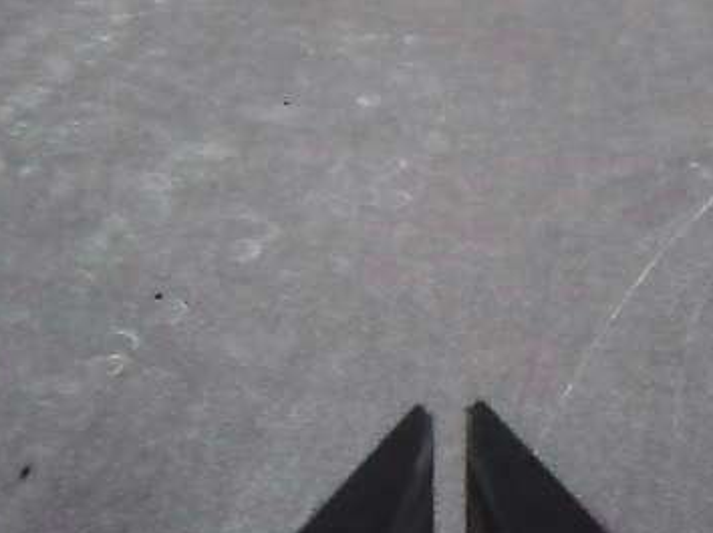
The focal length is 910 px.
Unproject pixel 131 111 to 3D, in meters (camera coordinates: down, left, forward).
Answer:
(-0.074, 0.105, 0.439)

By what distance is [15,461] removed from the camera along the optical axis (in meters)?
0.269

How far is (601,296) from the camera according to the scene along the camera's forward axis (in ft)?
1.094

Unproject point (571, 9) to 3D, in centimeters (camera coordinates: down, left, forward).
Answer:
(-16.7, -13.8, 57.0)

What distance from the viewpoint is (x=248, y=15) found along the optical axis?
0.539 meters

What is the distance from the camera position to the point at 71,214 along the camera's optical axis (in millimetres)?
368

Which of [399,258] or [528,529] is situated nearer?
[528,529]

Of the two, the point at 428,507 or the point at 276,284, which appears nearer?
the point at 428,507

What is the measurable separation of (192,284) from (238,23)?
9.67 inches

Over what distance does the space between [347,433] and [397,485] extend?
182 mm

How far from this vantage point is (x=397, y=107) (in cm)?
45.2

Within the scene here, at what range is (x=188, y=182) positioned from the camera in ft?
1.280

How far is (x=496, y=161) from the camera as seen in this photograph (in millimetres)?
412

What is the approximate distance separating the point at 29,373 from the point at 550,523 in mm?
241

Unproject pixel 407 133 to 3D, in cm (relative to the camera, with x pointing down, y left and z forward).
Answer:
(-6.4, -2.4, 43.1)

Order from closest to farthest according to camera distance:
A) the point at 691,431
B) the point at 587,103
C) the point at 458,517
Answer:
1. the point at 458,517
2. the point at 691,431
3. the point at 587,103

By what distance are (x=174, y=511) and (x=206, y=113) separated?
23.1 centimetres

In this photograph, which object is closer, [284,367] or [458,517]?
[458,517]

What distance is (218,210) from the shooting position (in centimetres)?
37.4

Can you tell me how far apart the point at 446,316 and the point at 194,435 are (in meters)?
0.096

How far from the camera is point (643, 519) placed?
254mm

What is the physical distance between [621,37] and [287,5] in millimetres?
206

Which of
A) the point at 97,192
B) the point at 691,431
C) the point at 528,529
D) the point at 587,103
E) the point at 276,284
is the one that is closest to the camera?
the point at 528,529
